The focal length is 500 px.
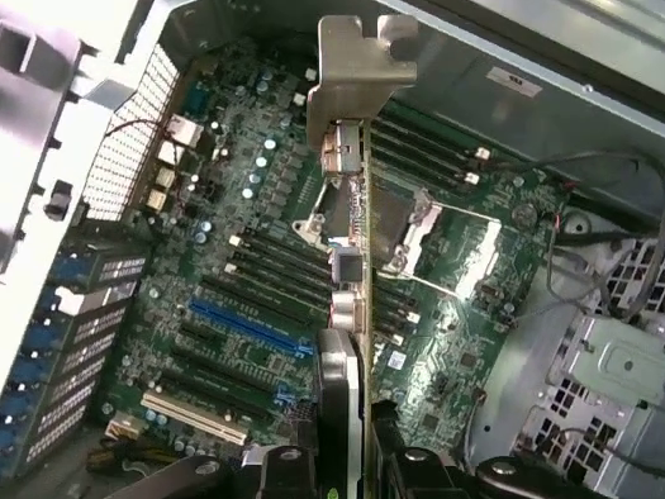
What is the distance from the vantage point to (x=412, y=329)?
39.2 cm

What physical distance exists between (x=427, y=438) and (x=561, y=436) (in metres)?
0.103

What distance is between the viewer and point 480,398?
38.4 cm

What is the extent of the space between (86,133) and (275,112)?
17.8 centimetres

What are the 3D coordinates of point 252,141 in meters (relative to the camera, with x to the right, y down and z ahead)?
(-0.062, -0.084, 0.388)

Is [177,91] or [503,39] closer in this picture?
[503,39]

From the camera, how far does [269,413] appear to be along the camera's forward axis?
1.272 feet

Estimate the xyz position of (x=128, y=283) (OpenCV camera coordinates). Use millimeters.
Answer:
(-148, 24, 356)

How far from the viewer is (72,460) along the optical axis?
1.082ft

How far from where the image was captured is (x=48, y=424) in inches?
11.98

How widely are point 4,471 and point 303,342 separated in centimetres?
21.0

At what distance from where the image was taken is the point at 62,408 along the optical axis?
1.052 feet

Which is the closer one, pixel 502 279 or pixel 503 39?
pixel 503 39

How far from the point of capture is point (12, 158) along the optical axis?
15.40 inches

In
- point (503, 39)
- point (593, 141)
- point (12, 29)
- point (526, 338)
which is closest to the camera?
point (503, 39)

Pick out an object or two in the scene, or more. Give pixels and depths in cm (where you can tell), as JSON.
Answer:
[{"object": "green motherboard", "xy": [252, 251], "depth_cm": 38.4}, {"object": "gpu", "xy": [345, 277]}]

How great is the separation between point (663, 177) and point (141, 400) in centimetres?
39.9

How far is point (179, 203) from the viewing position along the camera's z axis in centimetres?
37.5
